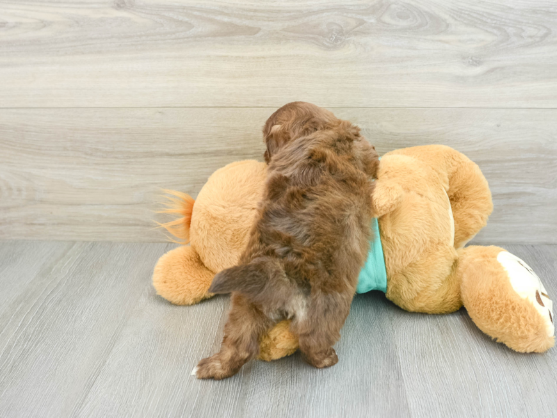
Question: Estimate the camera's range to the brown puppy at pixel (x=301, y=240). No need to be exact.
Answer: Approximately 21 inches.

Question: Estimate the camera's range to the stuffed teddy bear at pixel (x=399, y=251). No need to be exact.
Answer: Approximately 24 inches.

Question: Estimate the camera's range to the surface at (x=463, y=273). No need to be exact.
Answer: Approximately 25 inches.

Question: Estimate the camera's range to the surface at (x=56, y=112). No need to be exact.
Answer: Approximately 29 inches.

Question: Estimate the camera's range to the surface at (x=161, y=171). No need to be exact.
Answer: Approximately 30 inches.

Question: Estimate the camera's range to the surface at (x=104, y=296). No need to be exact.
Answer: Approximately 27 inches.

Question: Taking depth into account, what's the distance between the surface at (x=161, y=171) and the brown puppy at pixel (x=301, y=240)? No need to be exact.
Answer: I'd say 13 inches.

